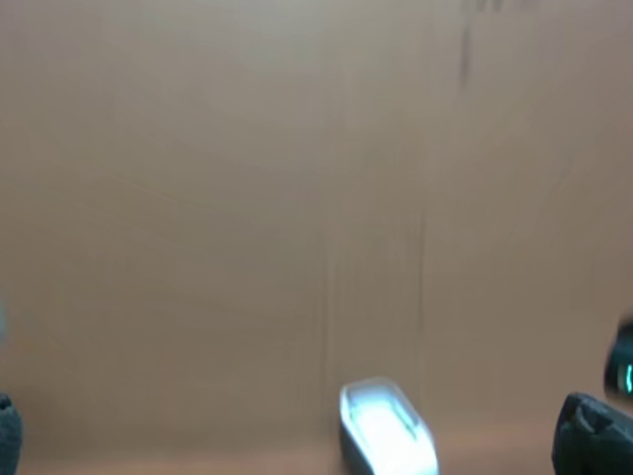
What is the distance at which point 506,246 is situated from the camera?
0.760m

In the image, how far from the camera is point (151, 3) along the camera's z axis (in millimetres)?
624

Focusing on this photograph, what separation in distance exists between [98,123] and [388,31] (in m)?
0.401

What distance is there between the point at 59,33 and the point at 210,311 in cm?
41.0

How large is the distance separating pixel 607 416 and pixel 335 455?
0.719 meters

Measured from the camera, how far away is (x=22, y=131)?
0.620 m

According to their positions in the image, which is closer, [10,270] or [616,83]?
[10,270]

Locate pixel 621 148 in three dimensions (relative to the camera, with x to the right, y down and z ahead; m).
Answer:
(0.443, -0.130, 0.767)

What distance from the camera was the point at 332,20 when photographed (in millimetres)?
667

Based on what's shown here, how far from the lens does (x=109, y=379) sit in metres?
0.687

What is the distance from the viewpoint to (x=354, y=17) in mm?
671

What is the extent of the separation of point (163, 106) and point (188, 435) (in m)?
0.467

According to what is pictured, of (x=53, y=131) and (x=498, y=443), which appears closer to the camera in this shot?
(x=53, y=131)

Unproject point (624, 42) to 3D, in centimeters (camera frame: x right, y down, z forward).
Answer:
(43.2, -27.4, 74.2)

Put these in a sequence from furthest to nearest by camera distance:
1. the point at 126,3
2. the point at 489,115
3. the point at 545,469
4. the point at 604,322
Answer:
the point at 604,322 > the point at 489,115 > the point at 126,3 > the point at 545,469

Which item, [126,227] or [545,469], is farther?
[126,227]

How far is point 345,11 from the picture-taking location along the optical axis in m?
0.668

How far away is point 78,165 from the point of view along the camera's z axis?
638 millimetres

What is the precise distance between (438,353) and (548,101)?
394 mm

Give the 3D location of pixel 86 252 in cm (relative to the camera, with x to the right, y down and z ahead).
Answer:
(-31.1, 2.0, 65.6)

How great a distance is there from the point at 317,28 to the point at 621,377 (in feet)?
1.714

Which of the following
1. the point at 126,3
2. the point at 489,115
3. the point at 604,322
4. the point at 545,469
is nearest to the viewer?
the point at 545,469

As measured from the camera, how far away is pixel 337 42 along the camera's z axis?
2.205 ft
